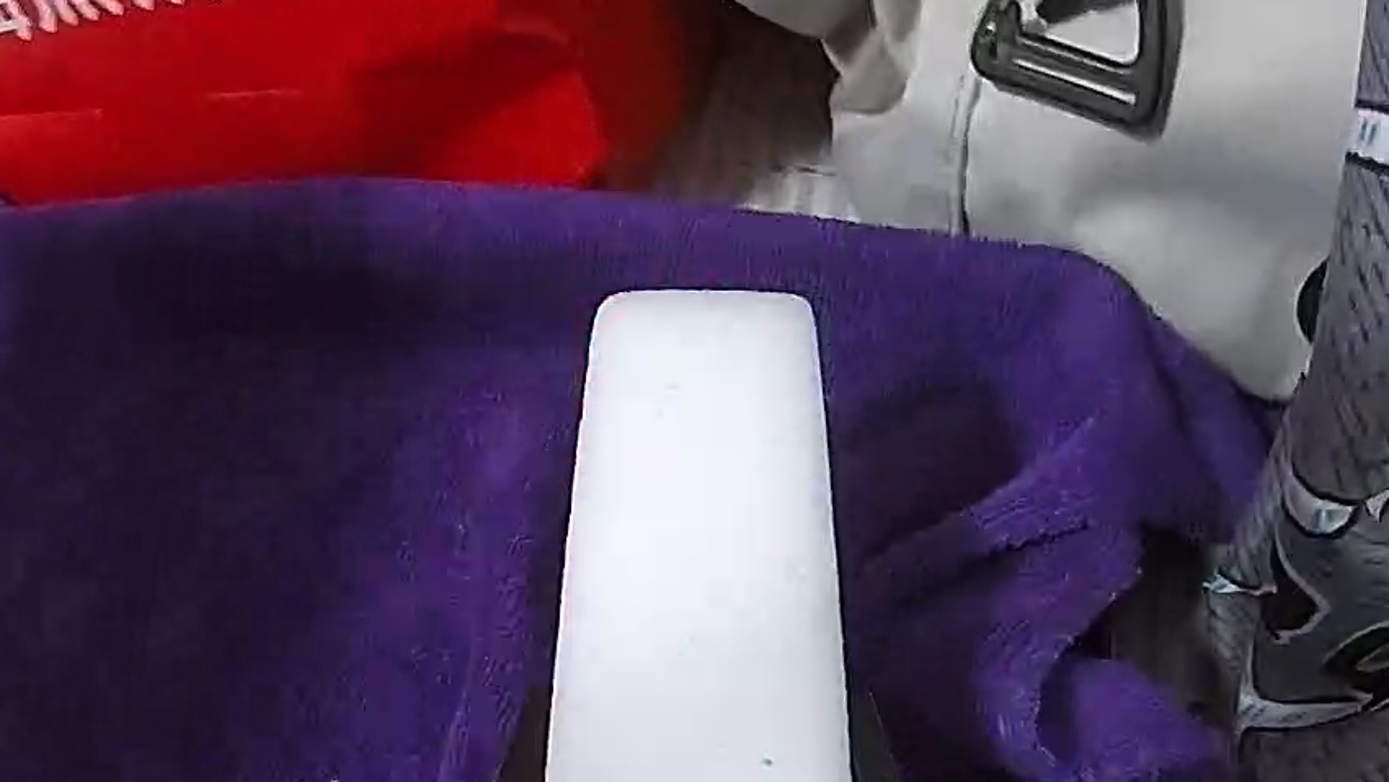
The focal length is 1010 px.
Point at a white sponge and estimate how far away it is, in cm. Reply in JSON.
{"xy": [701, 720], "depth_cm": 9.2}
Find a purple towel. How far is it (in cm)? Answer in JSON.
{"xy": [185, 573], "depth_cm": 18.1}
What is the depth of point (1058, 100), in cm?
14.7
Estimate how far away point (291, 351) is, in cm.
20.1
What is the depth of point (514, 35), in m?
0.172
